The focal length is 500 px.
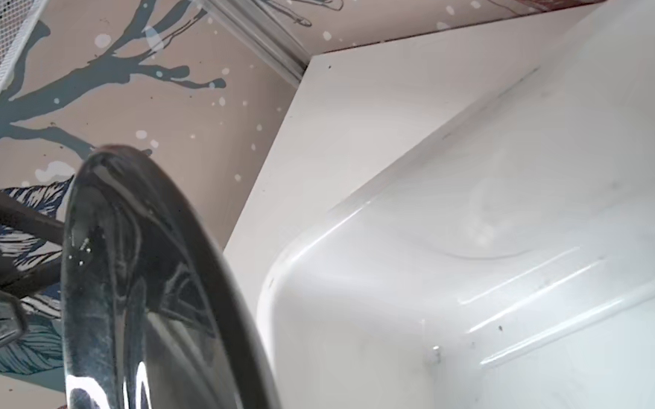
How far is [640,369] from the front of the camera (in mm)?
286

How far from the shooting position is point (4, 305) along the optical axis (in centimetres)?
17.9

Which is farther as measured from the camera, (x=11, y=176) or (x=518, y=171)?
(x=11, y=176)

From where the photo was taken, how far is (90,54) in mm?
626

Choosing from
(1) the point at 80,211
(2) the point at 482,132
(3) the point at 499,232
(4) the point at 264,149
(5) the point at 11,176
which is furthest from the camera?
(4) the point at 264,149

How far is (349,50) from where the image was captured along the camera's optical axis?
67.5 cm

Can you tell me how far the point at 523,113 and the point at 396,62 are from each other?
0.35 meters

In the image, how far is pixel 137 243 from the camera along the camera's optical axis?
0.451ft

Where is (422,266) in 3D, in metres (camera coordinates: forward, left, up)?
(0.327, -0.060, -0.039)

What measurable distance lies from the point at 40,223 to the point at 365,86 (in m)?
0.44

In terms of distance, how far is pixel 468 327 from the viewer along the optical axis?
364 mm

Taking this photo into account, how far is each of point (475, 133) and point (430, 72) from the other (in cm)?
29.2

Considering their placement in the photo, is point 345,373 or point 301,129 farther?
point 301,129

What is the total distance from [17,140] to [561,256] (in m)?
0.59

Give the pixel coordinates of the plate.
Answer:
[168, 401]

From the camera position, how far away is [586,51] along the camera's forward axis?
23.8cm

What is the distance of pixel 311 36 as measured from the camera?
2.377 ft

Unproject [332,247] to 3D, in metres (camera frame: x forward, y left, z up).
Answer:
(0.309, -0.002, -0.026)
